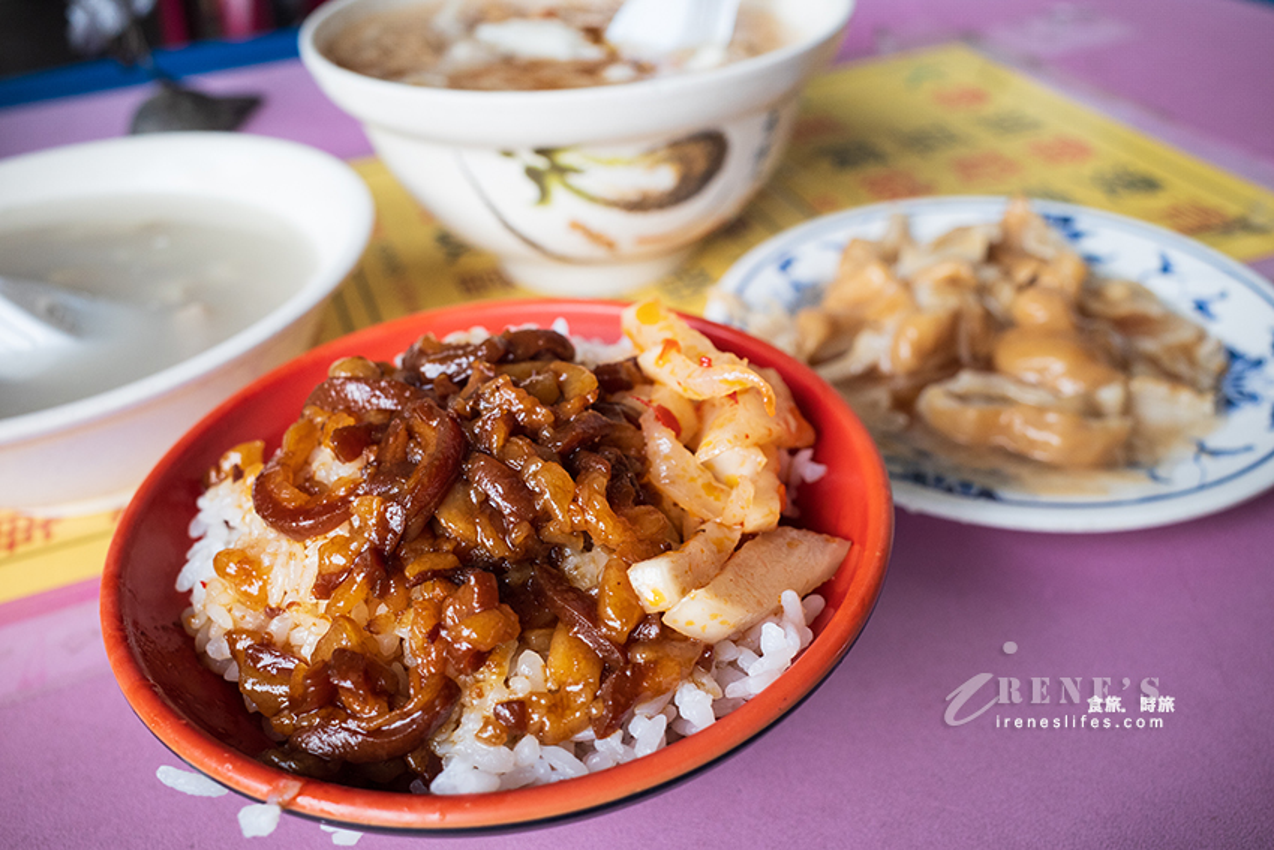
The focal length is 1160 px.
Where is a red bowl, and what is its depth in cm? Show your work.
Location: (234, 732)
Edge pixels: (102, 630), (888, 540)
Span in pixels = √((888 - 102)² + (630 - 540)²) = 791 px
Physical span ≈ 13.1 cm
Distance from the camera = focal length · physical span / span in pixels = 1160 · 13.1 / 791 = 19.2 cm
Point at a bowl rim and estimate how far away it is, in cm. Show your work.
Location: (532, 796)
Edge pixels: (125, 694), (886, 562)
Span in pixels = √((886 - 125)² + (694 - 562)²) = 772 px
Physical span ≈ 11.0 cm
Distance from the camera = focal length · physical span / span in pixels = 1160 · 11.0 / 772 = 16.5 cm
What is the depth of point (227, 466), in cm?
22.3
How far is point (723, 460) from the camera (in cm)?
20.8
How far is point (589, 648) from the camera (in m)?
0.186
